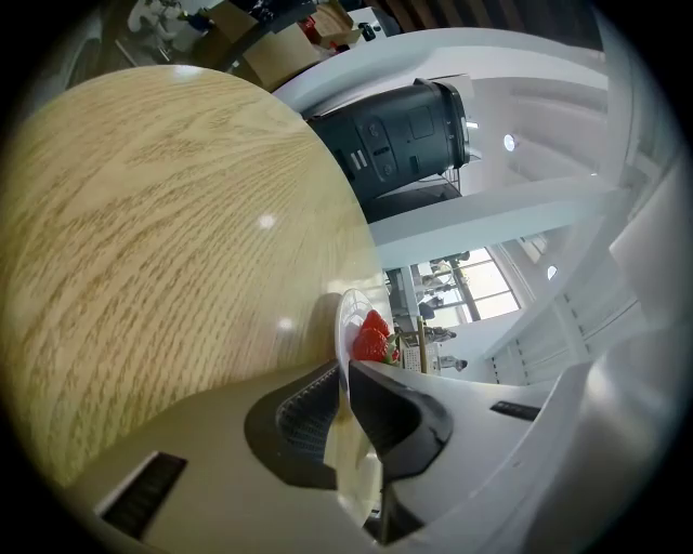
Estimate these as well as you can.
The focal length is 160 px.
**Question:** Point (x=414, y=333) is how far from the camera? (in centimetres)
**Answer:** 73.5

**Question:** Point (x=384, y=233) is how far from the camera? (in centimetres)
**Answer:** 82.1

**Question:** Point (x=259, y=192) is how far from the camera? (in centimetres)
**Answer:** 8.4

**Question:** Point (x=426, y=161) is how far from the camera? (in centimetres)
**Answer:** 71.9

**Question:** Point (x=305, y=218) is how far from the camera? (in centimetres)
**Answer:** 12.9

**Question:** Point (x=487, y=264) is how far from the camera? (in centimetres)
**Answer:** 450.4

